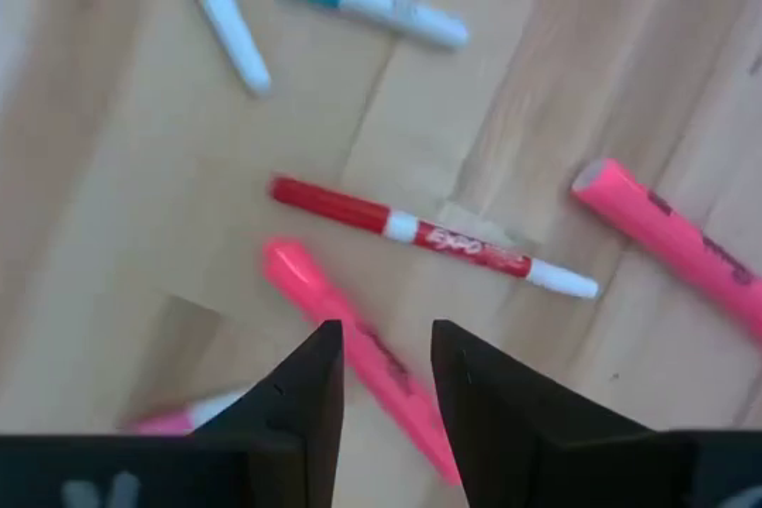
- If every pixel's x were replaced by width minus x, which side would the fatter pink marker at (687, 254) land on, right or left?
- Left
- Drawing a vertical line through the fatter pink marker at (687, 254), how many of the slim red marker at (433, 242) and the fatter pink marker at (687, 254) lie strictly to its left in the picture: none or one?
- One
